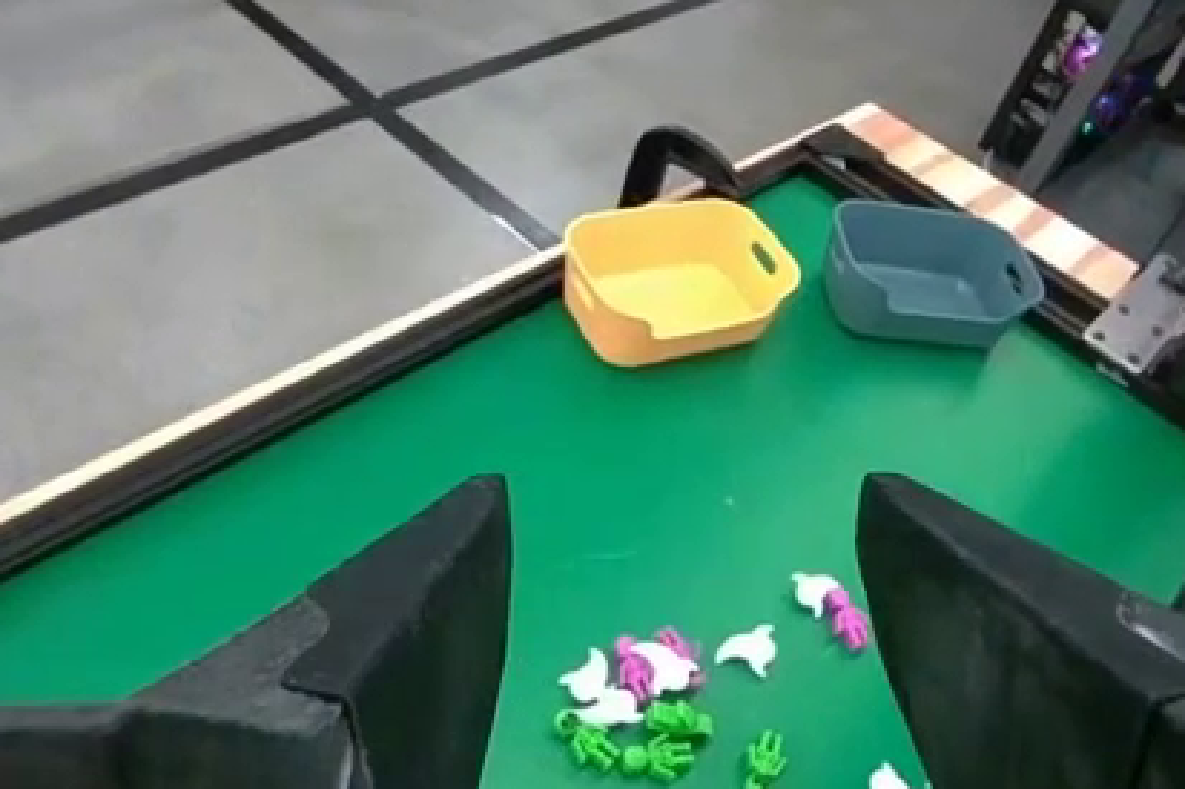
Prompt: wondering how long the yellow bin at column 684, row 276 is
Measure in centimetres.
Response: The maximum extent of the yellow bin at column 684, row 276 is roughly 17.0 centimetres.

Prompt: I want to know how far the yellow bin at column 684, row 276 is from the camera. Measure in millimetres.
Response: Relative to the camera, the yellow bin at column 684, row 276 sits at a depth of 712 millimetres.

